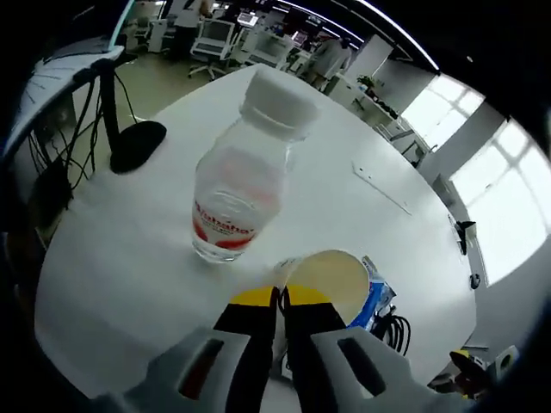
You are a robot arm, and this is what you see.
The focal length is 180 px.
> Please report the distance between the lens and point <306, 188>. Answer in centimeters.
31.2 cm
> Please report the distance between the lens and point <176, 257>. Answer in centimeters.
16.3 cm
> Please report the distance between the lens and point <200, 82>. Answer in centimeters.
175.8 cm
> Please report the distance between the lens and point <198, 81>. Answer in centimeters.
175.6 cm
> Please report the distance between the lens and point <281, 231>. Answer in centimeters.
24.2 cm
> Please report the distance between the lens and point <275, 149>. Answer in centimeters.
7.4 cm
